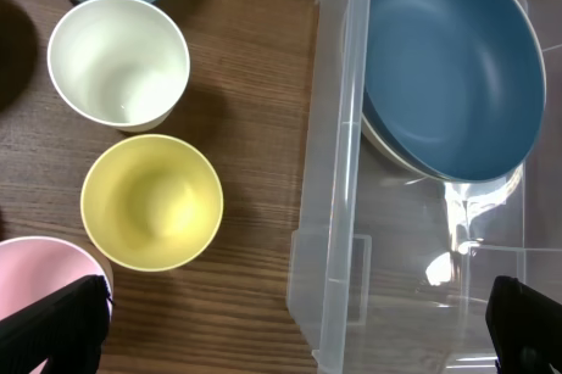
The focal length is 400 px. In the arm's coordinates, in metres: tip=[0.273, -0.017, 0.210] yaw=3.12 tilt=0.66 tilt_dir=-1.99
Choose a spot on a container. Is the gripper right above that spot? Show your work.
Container: pixel (406, 240)
Going straight down, the gripper lands at: (216, 237)
Gap right in the image ≈ 0.167 m
Gap up in the image ≈ -0.004 m
Image right, in the arm's axes = (cos(yaw), sin(yaw)) = (cos(3.12), sin(3.12)) = (-1.000, 0.022)
Image up, in the arm's axes = (-sin(yaw), cos(yaw)) = (-0.022, -1.000)
Move = gap right * image right + gap up * image up = 0.167 * (-1.000, 0.022) + (-0.004) * (-0.022, -1.000) = (-0.167, 0.008) m
Goal = tip + move = (0.273, -0.017) + (-0.167, 0.008) = (0.106, -0.009) m
Distance to move = sqrt((-0.167)^2 + 0.008^2) = 0.167 m
Lined up (within 0.02 m)? 0.167 >= 0.02, so no
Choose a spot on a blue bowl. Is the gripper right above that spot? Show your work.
Blue bowl: pixel (455, 77)
Going straight down, the gripper lands at: (216, 237)
Gap right in the image ≈ 0.213 m
Gap up in the image ≈ 0.148 m
Image right, in the arm's axes = (cos(yaw), sin(yaw)) = (cos(3.12), sin(3.12)) = (-1.000, 0.022)
Image up, in the arm's axes = (-sin(yaw), cos(yaw)) = (-0.022, -1.000)
Move = gap right * image right + gap up * image up = 0.213 * (-1.000, 0.022) + 0.148 * (-0.022, -1.000) = (-0.216, -0.143) m
Goal = tip + move = (0.273, -0.017) + (-0.216, -0.143) = (0.057, -0.160) m
Distance to move = sqrt((-0.216)^2 + (-0.143)^2) = 0.259 m
Lined up (within 0.02 m)? 0.259 >= 0.02, so no
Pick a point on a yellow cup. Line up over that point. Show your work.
Yellow cup: pixel (151, 199)
Going straight down, the gripper lands at: (216, 237)
Gap right in the image ≈ -0.050 m
Gap up in the image ≈ 0.029 m
Image right, in the arm's axes = (cos(yaw), sin(yaw)) = (cos(3.12), sin(3.12)) = (-1.000, 0.022)
Image up, in the arm's axes = (-sin(yaw), cos(yaw)) = (-0.022, -1.000)
Move = gap right * image right + gap up * image up = -0.050 * (-1.000, 0.022) + 0.029 * (-0.022, -1.000) = (0.049, -0.030) m
Goal = tip + move = (0.273, -0.017) + (0.049, -0.030) = (0.322, -0.047) m
Distance to move = sqrt(0.049^2 + (-0.030)^2) = 0.057 m
Lined up before moving (within 0.02 m)? 0.057 >= 0.02, so no
